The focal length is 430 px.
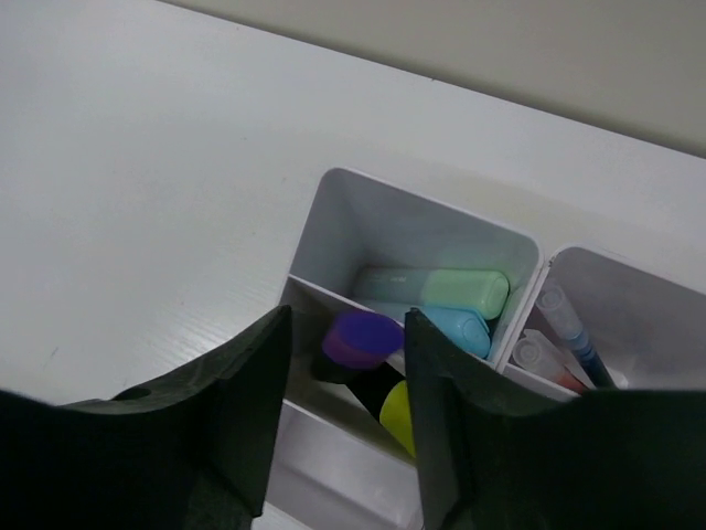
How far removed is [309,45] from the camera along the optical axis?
378 millimetres

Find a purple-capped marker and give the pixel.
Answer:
[362,336]

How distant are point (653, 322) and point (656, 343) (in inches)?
0.90

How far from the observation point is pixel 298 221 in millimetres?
325

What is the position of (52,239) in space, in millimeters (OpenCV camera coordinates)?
(-250, -18, 344)

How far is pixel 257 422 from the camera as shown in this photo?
10.6 centimetres

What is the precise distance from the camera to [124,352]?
0.306 metres

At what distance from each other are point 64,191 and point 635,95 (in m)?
0.441

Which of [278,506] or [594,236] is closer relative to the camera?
[278,506]

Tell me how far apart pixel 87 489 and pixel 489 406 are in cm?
5.4

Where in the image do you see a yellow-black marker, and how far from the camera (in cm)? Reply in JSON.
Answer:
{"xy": [397, 414], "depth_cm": 21.0}

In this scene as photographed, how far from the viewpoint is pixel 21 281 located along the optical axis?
33.5 centimetres

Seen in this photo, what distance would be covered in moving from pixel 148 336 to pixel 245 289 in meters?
0.077

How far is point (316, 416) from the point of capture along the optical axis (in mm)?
191

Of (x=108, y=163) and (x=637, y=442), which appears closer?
(x=637, y=442)

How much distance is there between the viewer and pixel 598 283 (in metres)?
0.168

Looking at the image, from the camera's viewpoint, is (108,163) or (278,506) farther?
(108,163)

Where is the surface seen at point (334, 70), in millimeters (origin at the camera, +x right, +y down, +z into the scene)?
(-24, -163, 366)

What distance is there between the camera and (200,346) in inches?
11.88
